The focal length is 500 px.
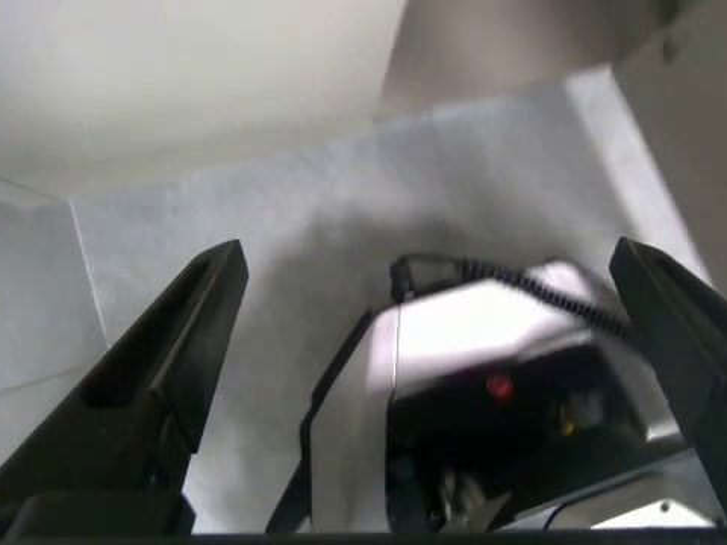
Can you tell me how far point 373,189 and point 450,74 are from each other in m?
0.212

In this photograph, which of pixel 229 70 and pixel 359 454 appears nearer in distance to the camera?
pixel 229 70

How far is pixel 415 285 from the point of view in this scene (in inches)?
23.71

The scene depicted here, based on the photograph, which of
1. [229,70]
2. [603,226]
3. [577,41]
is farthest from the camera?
[603,226]

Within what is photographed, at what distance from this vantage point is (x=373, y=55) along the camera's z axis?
1.486 ft

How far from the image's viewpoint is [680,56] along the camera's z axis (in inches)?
23.54

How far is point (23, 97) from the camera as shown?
1.184ft

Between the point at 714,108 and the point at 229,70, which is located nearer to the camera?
the point at 229,70

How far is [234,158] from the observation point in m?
0.609

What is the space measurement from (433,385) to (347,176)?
14.97 inches

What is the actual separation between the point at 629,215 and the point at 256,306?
660 mm

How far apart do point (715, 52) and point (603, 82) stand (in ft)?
1.024

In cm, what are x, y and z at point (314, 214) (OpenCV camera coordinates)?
(-7.8, -9.2, 79.6)

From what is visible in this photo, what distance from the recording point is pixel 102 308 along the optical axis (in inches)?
29.69

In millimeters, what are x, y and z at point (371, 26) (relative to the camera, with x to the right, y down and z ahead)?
(7, -198, 400)

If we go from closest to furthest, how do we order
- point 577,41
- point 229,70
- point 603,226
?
point 229,70, point 577,41, point 603,226

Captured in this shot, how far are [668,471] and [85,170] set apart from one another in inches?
23.26

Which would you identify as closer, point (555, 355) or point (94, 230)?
point (555, 355)

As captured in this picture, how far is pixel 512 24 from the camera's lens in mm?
710

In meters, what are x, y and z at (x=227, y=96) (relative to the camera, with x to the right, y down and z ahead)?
(-0.120, -0.156, 0.446)

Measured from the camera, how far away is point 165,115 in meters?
0.452

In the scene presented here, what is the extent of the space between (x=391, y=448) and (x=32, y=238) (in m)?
0.514

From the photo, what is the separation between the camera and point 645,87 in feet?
2.197
